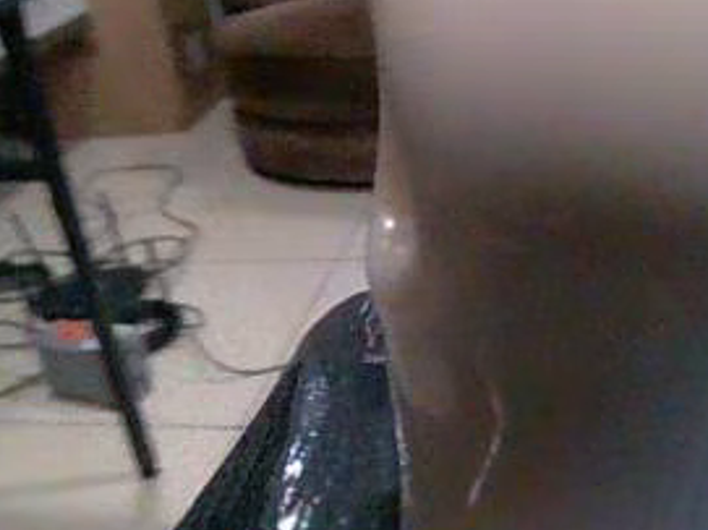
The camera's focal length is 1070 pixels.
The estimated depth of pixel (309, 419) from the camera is 7 centimetres.
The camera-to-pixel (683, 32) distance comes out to 5 centimetres.
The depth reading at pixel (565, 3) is 5 centimetres.
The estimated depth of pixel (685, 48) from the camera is 5 centimetres.
